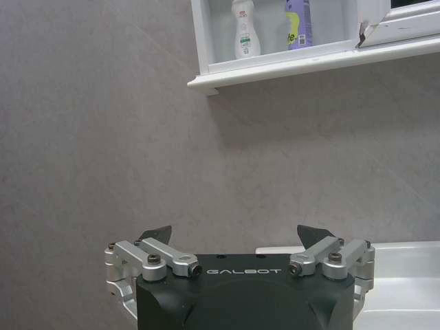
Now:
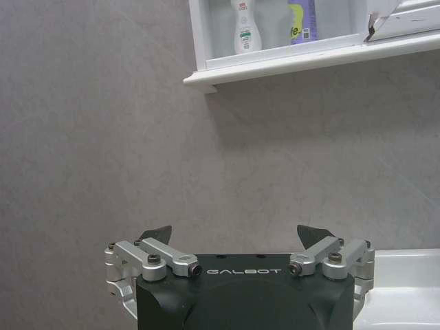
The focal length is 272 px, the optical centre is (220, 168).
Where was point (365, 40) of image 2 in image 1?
[356, 46]
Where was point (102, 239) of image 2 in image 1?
[109, 235]
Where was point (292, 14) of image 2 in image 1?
[289, 21]
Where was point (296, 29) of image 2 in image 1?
[293, 35]
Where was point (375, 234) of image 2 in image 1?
[369, 228]
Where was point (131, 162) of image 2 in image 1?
[136, 161]
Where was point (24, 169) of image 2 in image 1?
[33, 168]
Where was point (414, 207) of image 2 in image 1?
[405, 202]
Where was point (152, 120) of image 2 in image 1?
[156, 121]
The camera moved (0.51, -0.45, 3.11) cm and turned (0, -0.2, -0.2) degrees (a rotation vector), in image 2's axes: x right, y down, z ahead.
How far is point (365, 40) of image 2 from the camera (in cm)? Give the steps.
In image 1: (356, 46)
Lens distortion: small
Without the rotation = (356, 46) rotated by (0, 0.2, 0.2) degrees = (358, 46)
Disparity in x = 358 - 365 = -7 px, too small to triangulate
Depth ≈ 40.6 cm
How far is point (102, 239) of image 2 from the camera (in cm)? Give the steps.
In image 1: (109, 235)
Lens distortion: small
Without the rotation = (109, 235) rotated by (0, 0.2, 0.2) degrees = (110, 235)
Disparity in x = 110 - 102 = 8 px, too small to triangulate
Depth ≈ 69.2 cm
